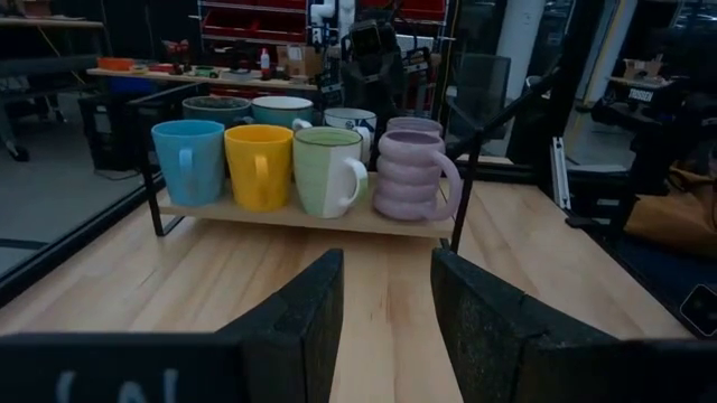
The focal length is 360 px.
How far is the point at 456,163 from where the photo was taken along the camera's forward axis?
80.0 cm

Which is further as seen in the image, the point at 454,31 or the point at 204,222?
the point at 454,31

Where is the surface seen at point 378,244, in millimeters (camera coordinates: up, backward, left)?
(-55, -517, -24)

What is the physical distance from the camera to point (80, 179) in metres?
2.663

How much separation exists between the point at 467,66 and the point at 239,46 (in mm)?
2084

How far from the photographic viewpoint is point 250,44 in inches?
130.90

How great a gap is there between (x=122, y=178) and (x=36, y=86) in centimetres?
173.3

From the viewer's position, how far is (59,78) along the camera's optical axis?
3.536 metres

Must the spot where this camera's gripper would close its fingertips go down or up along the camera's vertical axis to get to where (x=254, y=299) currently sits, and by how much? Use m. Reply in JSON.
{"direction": "down", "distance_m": 0.083}

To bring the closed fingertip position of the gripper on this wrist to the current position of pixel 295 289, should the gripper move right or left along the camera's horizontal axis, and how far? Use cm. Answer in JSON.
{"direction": "left", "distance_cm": 2.4}

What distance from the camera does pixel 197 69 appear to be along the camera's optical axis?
2.922 m

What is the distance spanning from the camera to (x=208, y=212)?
47.9cm

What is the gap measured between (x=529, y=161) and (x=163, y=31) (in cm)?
384.0

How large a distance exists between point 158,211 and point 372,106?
1.157ft

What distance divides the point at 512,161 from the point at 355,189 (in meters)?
0.589

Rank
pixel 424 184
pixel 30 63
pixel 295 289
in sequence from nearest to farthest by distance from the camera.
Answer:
pixel 295 289 < pixel 424 184 < pixel 30 63

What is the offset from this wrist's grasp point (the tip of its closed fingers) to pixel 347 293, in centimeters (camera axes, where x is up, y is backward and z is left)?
(-8.2, -30.6, 2.5)

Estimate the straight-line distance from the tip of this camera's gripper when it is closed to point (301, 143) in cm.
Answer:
34.0

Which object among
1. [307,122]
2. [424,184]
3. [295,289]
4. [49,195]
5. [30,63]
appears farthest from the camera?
[30,63]

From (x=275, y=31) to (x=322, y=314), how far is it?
387.2 cm

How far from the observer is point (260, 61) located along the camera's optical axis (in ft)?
9.933

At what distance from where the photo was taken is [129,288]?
1.294ft

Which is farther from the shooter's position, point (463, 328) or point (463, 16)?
point (463, 16)

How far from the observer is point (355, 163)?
0.427 meters

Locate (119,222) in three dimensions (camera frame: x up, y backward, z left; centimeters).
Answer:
(-2.4, -52.0, 34.9)

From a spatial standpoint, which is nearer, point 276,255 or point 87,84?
point 276,255

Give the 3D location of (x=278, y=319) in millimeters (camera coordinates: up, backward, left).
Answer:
(-20, -64, 15)
